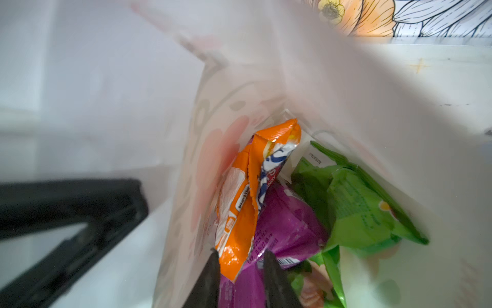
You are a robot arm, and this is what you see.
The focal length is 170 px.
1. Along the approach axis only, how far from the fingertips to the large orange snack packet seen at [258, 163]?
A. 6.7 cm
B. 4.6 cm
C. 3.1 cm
A
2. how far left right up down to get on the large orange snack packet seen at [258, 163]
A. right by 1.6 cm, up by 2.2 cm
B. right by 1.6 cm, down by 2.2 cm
A
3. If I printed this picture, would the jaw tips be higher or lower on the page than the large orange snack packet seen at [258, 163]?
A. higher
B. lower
B
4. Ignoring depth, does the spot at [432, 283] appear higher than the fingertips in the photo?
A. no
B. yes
A
